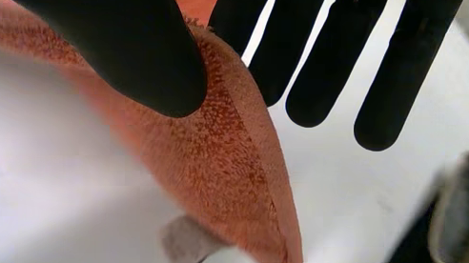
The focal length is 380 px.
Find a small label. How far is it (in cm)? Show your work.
Pixel: (188, 245)
Endpoints: (177, 217), (204, 260)
Size in the image = sqrt((204 - 177)**2 + (260 - 217)**2) = 51 px
Real size ~ 3.7 cm
Depth = focal length * real size / size in the image = 380 * 3.7 / 51 = 27.6 cm
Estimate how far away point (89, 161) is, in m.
0.257
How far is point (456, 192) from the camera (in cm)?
33.2
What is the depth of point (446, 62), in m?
0.539
